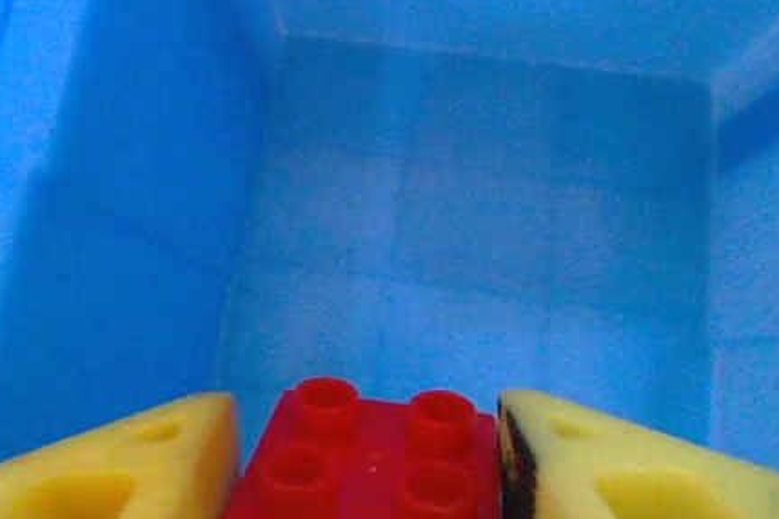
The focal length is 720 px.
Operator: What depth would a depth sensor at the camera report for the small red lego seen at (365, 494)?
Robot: Approximately 7.9 cm.
